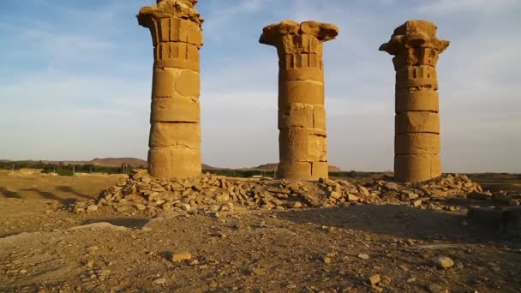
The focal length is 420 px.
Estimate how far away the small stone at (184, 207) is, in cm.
1025.8
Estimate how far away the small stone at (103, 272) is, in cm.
468.8
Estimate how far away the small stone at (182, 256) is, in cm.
524.2
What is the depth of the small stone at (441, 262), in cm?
453.9
